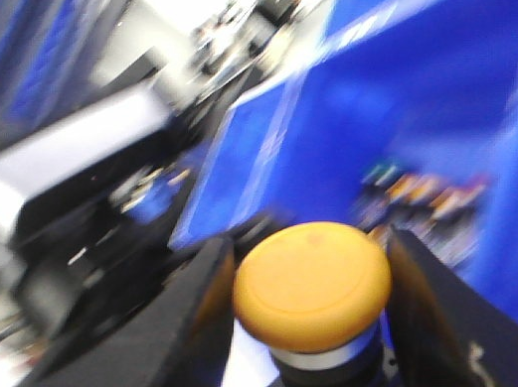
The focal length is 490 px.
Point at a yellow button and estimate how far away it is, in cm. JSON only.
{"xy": [311, 287], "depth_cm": 10.7}
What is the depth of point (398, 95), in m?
0.641
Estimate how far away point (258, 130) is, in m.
1.007
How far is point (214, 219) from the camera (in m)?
0.953
